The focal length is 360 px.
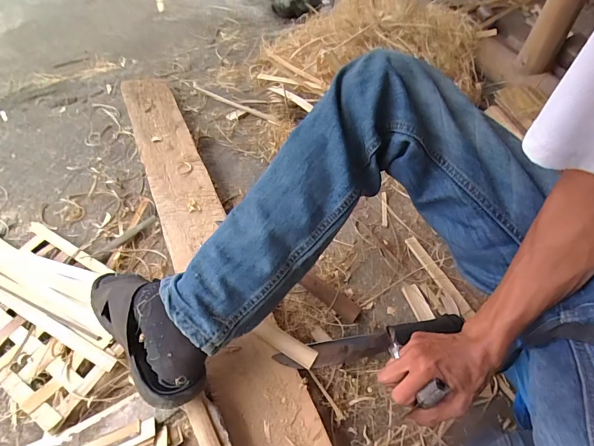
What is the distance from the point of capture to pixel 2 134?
916mm

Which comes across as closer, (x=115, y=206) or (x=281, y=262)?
(x=281, y=262)

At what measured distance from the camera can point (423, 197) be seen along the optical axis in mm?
463

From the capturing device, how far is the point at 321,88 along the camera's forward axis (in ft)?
3.019

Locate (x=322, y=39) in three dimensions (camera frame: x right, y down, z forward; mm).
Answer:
(75, -527, 1024)

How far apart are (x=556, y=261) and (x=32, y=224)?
2.950ft

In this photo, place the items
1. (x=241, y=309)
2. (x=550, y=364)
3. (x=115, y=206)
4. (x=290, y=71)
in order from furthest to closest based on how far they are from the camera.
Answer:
(x=290, y=71) → (x=115, y=206) → (x=241, y=309) → (x=550, y=364)

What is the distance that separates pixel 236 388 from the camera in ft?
1.666

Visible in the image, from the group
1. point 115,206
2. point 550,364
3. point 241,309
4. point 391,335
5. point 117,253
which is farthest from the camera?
point 115,206

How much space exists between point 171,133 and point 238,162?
170 mm

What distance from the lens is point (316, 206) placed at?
1.457 feet

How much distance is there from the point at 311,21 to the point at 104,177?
772 millimetres

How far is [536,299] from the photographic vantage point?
37.8 centimetres

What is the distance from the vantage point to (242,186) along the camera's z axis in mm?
834

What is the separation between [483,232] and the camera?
43.4 cm

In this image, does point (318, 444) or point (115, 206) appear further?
point (115, 206)

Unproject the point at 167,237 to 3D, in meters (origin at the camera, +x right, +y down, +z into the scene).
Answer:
(-0.245, 0.027, 0.675)

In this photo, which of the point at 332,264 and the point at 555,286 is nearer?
the point at 555,286

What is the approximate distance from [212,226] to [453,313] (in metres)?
0.469

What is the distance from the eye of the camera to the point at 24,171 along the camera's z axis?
0.839 m

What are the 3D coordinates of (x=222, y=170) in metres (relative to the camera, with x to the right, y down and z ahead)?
(-0.183, -0.127, 0.870)

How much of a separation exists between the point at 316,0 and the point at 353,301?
4.642 ft

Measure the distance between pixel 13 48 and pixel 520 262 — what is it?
1.704 m
